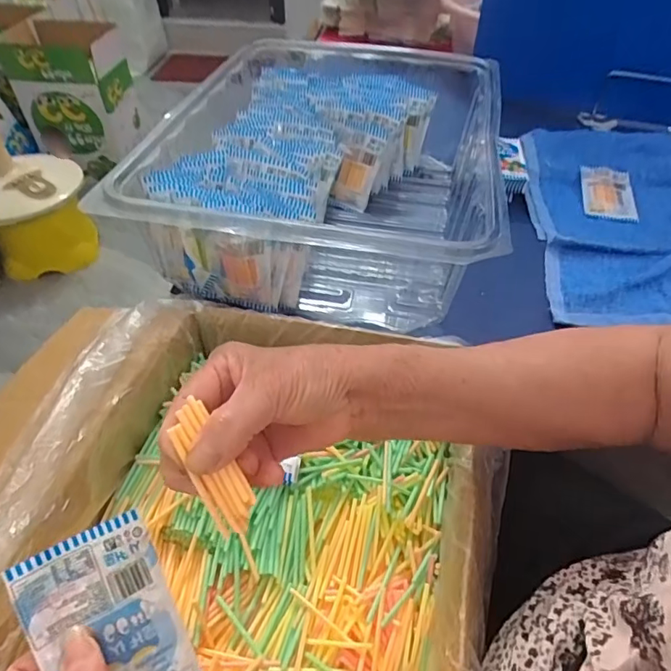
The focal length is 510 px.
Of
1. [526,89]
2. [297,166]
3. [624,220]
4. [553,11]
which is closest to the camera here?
[297,166]

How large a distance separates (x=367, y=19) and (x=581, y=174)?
0.72 meters

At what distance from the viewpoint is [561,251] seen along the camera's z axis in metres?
0.59

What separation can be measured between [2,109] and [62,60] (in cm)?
39.9

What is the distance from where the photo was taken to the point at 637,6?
628mm

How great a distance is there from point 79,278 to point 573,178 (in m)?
1.41

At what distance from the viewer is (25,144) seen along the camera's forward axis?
182.8 cm

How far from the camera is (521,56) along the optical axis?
92.7 centimetres

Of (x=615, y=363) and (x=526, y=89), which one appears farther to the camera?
(x=526, y=89)

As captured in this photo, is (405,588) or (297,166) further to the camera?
(297,166)

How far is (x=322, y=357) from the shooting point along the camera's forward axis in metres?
0.29

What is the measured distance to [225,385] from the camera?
0.934 feet

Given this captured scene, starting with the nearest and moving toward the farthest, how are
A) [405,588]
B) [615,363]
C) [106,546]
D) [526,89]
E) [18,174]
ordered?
[106,546], [615,363], [405,588], [526,89], [18,174]

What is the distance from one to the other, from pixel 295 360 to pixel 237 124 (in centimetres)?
44.7

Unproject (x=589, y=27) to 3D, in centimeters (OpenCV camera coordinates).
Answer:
(38.6, -46.7, 77.0)

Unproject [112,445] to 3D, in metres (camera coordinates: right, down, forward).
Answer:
(-0.170, 0.084, 0.389)

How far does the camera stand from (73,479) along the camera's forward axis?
0.35 m

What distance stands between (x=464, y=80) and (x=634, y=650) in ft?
2.41

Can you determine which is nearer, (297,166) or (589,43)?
(297,166)

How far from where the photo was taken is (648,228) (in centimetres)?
63.9

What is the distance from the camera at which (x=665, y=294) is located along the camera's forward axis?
0.55 m

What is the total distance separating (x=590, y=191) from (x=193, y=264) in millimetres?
532

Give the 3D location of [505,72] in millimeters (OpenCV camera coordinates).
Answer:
(336, -522, 1004)
